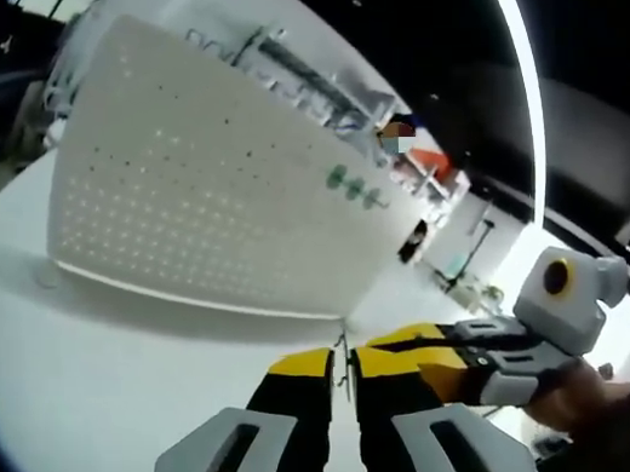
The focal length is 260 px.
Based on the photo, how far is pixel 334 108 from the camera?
9.589 ft

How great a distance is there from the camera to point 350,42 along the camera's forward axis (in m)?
2.497

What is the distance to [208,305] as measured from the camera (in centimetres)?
44.2

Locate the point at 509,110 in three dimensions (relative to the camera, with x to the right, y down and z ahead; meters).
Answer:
(2.239, -1.468, 2.099)

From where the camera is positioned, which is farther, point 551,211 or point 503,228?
point 503,228

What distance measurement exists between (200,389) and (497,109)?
3.496 m

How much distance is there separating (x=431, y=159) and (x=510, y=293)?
2976 millimetres

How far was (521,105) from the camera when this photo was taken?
188.3cm

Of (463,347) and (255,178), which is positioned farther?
(255,178)

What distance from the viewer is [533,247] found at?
147.84 inches

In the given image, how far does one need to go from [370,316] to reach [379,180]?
18.87 inches

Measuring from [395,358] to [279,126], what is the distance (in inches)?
13.02

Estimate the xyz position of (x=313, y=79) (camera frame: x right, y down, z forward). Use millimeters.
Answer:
(-54, -1661, 2378)

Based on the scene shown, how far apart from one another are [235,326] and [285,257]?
0.527 feet

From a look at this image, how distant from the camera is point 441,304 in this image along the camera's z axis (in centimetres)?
144.1

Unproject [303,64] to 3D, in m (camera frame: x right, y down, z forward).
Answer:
(-0.148, -1.629, 2.069)

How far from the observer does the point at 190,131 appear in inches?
11.20

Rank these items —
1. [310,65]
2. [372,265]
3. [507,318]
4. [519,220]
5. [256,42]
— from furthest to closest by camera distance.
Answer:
[519,220] → [310,65] → [256,42] → [372,265] → [507,318]

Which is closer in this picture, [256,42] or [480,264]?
[256,42]

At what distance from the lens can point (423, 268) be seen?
7.653 ft

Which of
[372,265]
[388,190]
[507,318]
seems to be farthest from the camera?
[372,265]

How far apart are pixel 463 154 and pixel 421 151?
81.0 cm

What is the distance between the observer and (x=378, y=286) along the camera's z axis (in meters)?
1.104
